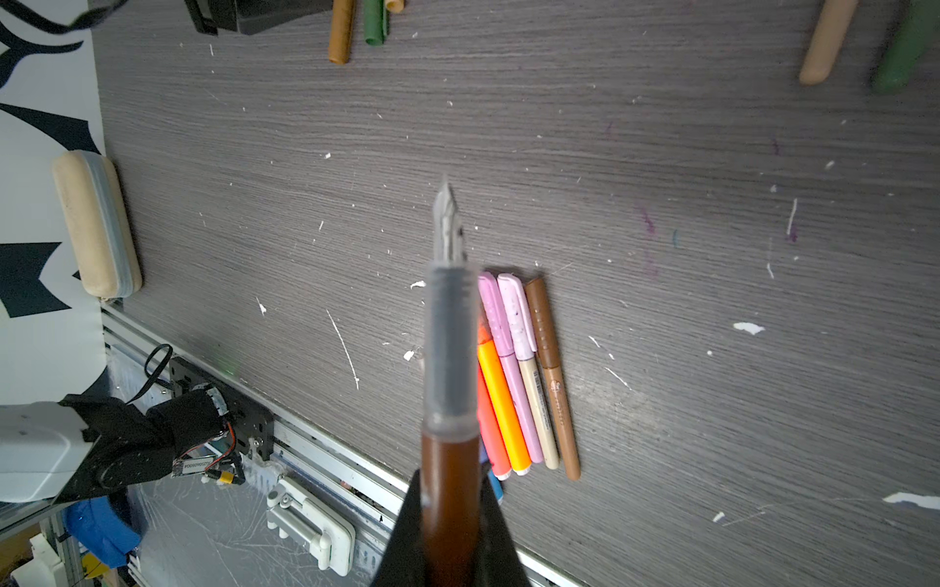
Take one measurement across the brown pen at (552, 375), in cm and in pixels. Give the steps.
Real size ≈ 13.6 cm
Opposite edges: (534, 280), (572, 480)
Apparent size = sqrt((572 - 534)^2 + (480 - 280)^2) = 204 px
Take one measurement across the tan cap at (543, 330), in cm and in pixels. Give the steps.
Real size ≈ 5.7 cm
Opposite edges: (534, 280), (551, 368)
Apparent size = sqrt((551 - 534)^2 + (368 - 280)^2) = 90 px
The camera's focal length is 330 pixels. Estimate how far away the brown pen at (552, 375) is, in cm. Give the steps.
Depth = focal length * real size / apparent size = 330 * 13.6 / 204 = 22.0 cm
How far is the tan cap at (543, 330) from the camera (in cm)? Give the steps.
Depth = focal length * real size / apparent size = 330 * 5.7 / 90 = 20.9 cm
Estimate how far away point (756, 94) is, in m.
0.166
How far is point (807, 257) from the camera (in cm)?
16.8
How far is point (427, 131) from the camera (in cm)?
24.4
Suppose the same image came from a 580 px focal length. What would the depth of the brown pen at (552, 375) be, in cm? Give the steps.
Depth = focal length * real size / apparent size = 580 * 13.6 / 204 = 38.7 cm
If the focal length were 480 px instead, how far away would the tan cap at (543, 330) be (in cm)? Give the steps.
Depth = focal length * real size / apparent size = 480 * 5.7 / 90 = 30.4 cm
